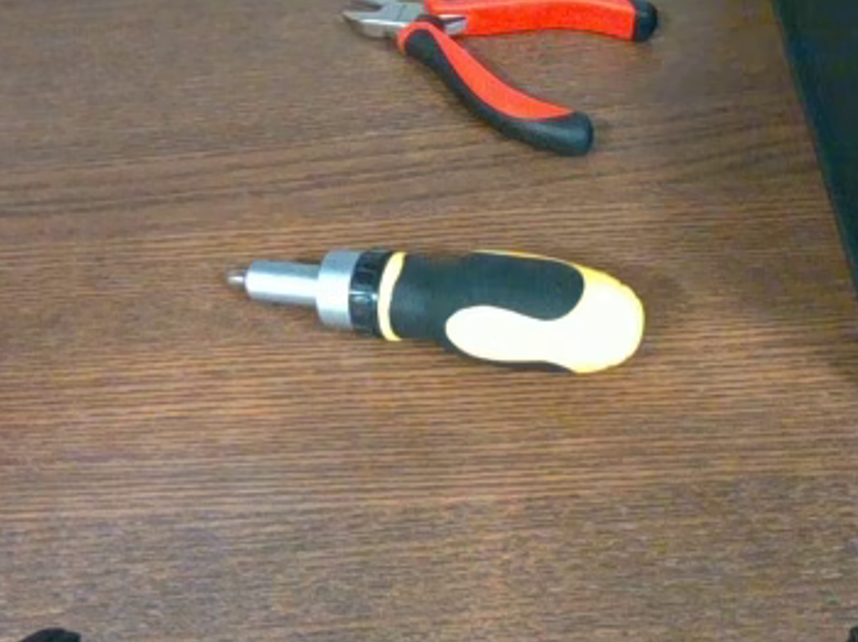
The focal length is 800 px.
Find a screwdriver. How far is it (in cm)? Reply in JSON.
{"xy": [513, 309], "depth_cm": 19.7}
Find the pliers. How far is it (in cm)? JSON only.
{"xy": [535, 8], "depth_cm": 28.0}
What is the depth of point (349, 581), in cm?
19.7
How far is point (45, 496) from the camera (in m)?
0.21
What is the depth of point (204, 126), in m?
0.28
